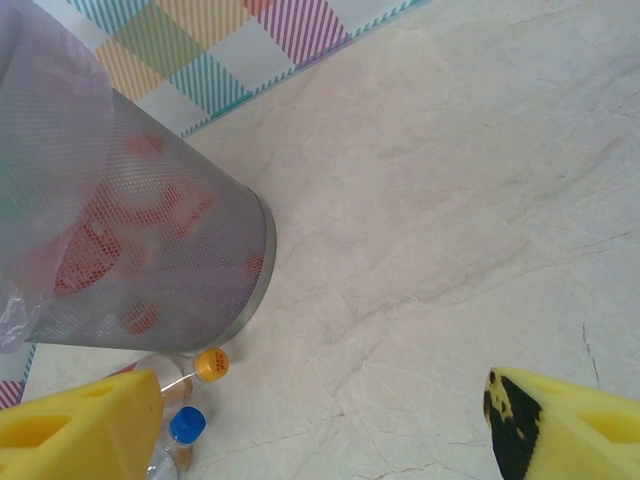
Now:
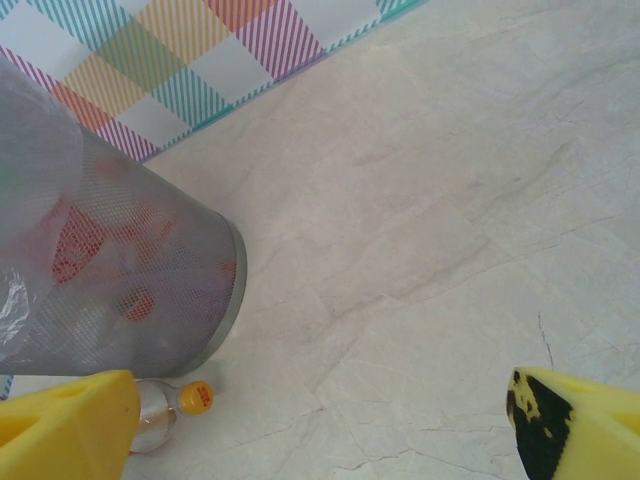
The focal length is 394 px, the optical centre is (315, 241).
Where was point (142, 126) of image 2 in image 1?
[160, 113]
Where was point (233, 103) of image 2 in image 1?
[253, 90]
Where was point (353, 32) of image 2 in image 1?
[380, 16]
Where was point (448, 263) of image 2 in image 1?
[481, 265]
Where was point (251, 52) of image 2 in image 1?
[272, 37]
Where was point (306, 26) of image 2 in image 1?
[331, 9]
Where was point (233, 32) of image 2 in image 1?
[254, 15]
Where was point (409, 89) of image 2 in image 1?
[441, 77]
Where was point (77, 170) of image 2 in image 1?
[92, 160]
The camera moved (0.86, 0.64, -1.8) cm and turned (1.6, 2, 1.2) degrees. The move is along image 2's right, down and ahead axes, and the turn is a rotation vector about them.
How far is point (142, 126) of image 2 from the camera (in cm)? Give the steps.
Same point in image 1: (160, 113)
Lens distortion: small
Corrected for the turn = (160, 113) rotated by (-1.6, -2, -1.2) degrees = (143, 127)
Disparity in x = 143 - 142 = 1 px, too small to triangulate
Estimated depth ≈ 65.5 cm
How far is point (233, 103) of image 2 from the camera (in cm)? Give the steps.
Same point in image 1: (253, 90)
Lens distortion: small
Corrected for the turn = (253, 90) rotated by (-1.6, -2, -1.2) degrees = (236, 103)
Disparity in x = 236 - 233 = 3 px, too small to triangulate
Estimated depth ≈ 61.7 cm
